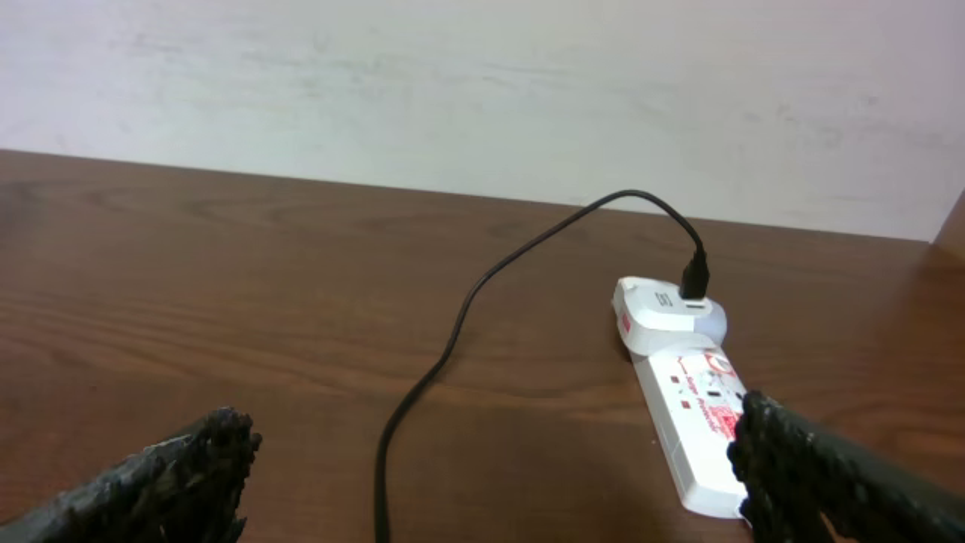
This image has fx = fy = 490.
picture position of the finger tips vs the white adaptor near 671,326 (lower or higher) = lower
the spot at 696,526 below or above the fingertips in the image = below
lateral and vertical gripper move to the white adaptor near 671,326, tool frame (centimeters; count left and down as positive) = (-12.9, 10.1)
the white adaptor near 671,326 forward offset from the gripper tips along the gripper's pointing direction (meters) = 0.213
